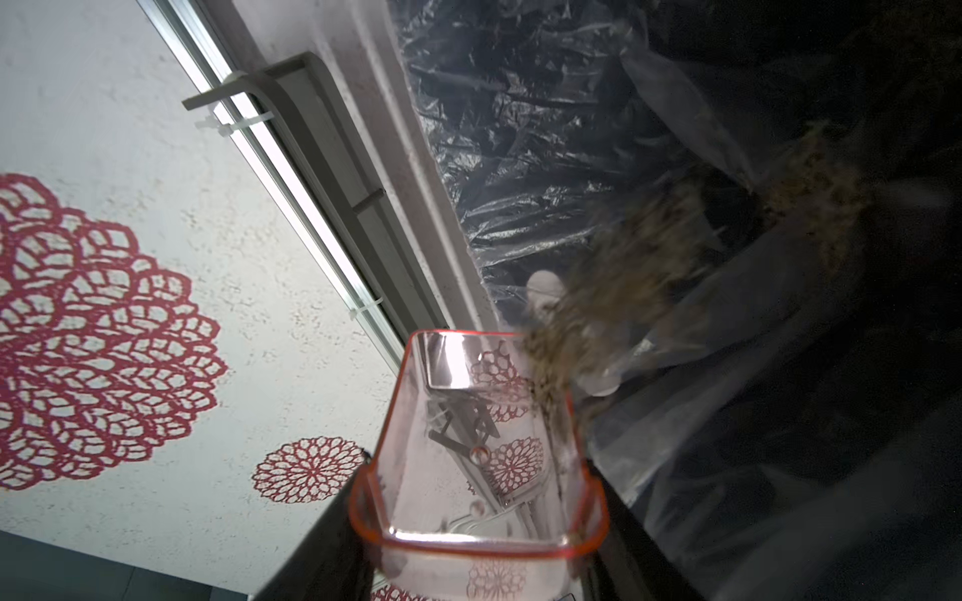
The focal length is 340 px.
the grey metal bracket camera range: 213 mm
